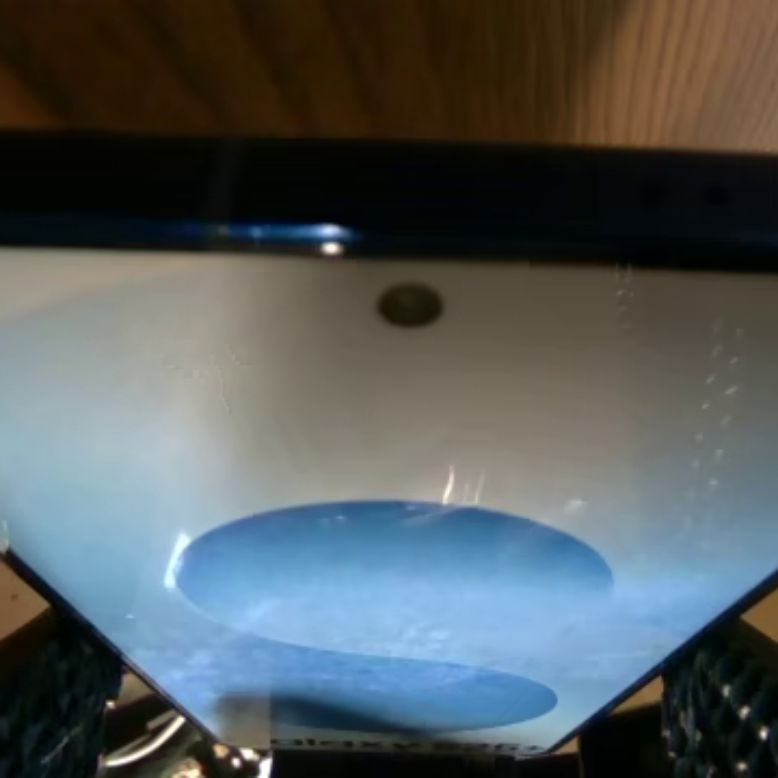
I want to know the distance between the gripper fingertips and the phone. 0.050 meters.
